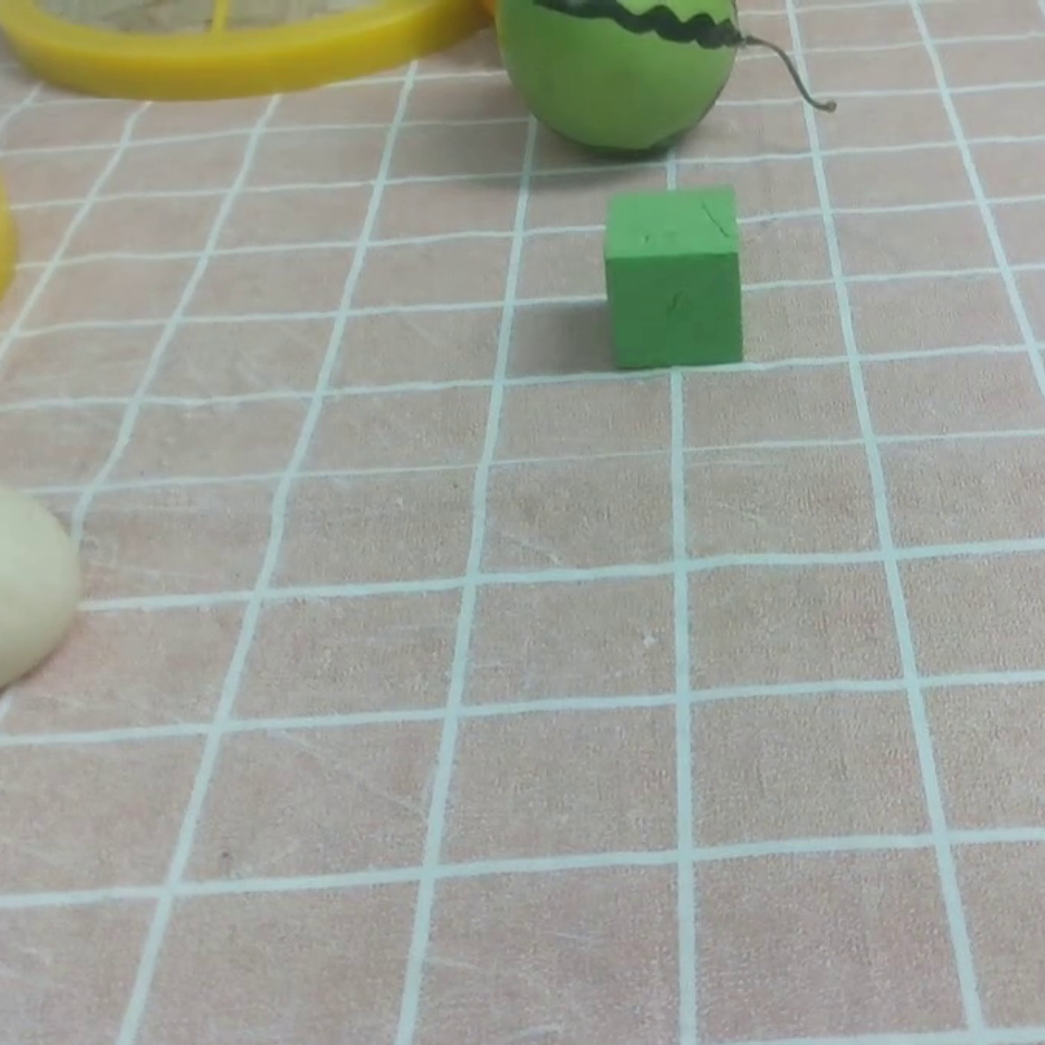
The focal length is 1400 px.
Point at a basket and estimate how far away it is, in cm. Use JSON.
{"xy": [115, 48], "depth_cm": 51.5}
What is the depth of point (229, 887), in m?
0.267
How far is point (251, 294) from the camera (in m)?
0.419
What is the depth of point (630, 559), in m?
0.326
